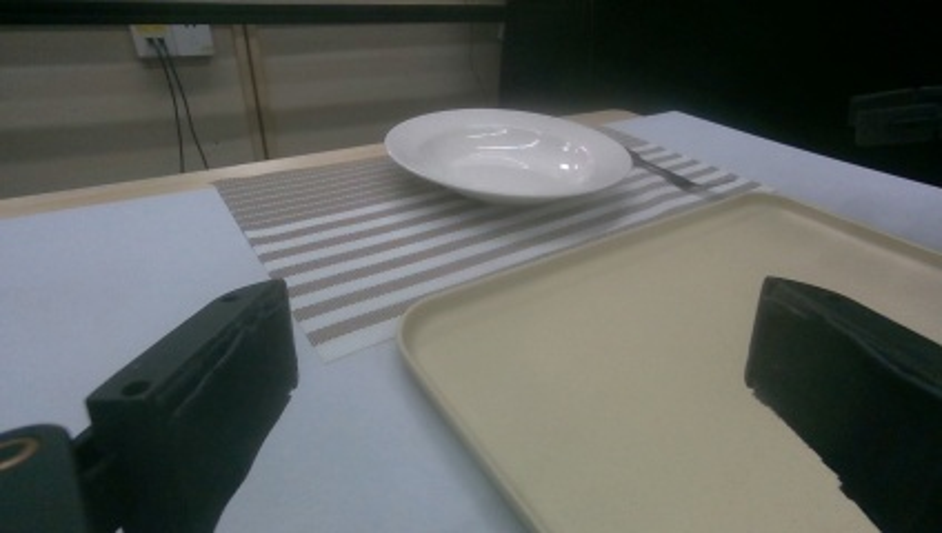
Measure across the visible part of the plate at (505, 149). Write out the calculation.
Actual span ≈ 20.8 cm
Edges: (389, 155), (629, 155)
Apparent span = 629 - 389 = 240 px
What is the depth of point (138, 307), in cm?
26.5
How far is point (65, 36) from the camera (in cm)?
107.4
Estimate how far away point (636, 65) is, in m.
1.19
